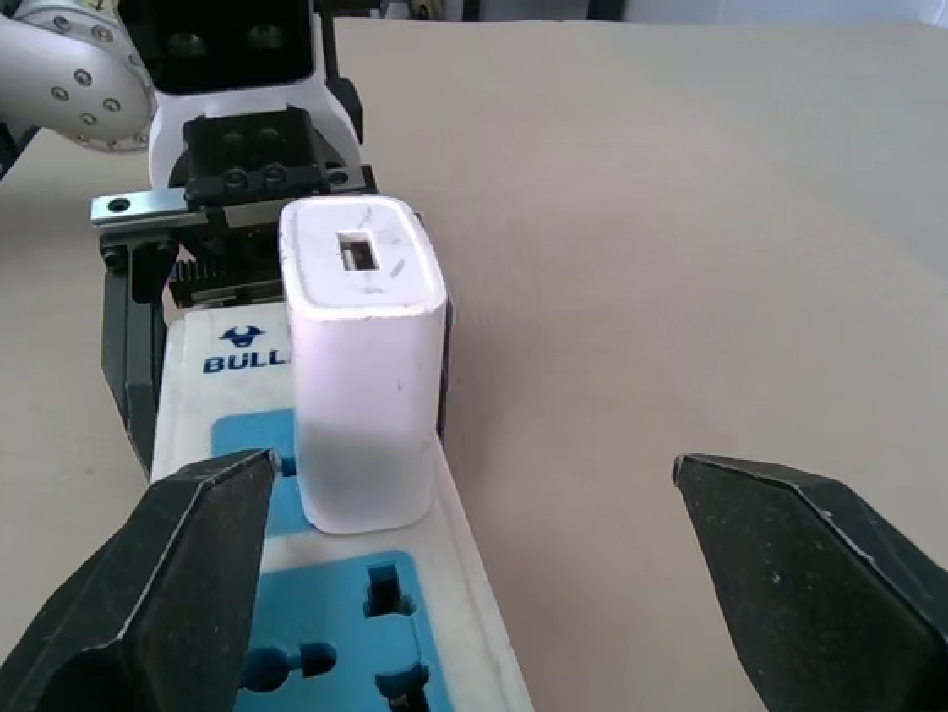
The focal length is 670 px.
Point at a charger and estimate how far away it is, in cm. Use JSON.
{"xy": [367, 364], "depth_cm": 10.8}
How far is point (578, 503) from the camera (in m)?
0.173
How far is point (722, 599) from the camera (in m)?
0.089
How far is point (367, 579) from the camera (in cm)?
11.9
